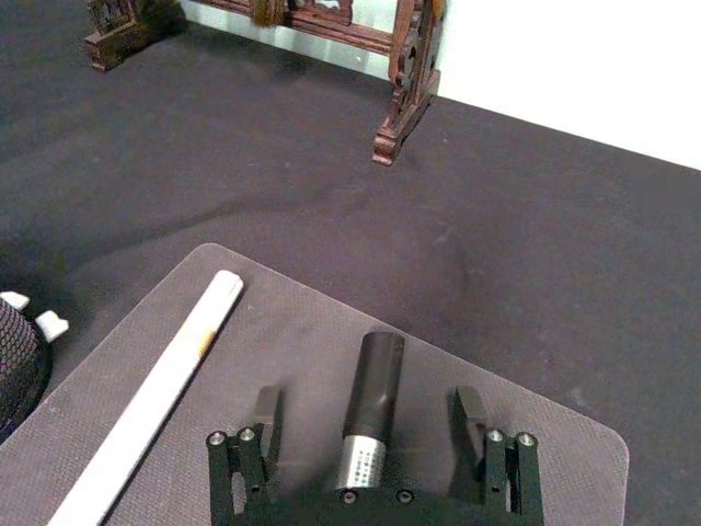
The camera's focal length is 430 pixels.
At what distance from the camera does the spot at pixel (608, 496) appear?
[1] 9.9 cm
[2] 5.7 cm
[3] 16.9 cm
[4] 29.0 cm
[3] 16.9 cm
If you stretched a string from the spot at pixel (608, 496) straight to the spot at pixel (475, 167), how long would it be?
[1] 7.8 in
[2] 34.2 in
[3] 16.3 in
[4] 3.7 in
[1] 7.8 in
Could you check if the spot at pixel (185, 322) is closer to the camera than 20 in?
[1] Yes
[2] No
[1] Yes
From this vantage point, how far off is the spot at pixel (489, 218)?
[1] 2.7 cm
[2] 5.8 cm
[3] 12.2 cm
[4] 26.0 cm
[4] 26.0 cm
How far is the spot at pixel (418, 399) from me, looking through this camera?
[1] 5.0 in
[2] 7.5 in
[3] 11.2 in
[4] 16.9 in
[2] 7.5 in
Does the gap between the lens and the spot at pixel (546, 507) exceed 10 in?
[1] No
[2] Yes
[1] No
